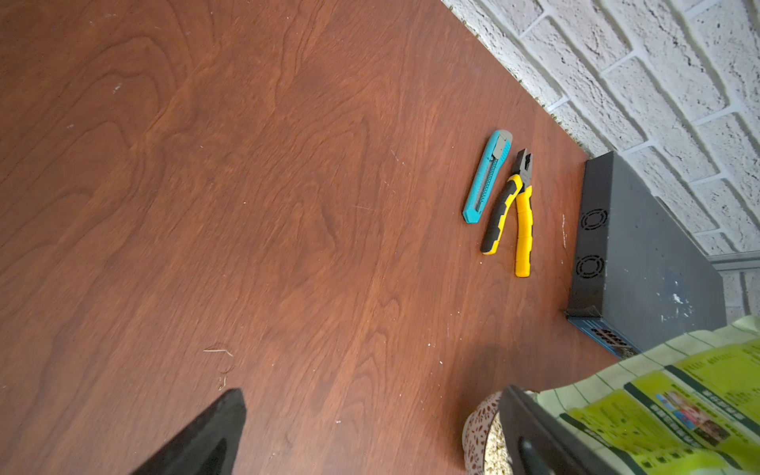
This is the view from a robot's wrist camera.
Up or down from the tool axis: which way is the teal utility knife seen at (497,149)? Up
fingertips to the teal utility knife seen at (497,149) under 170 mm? No
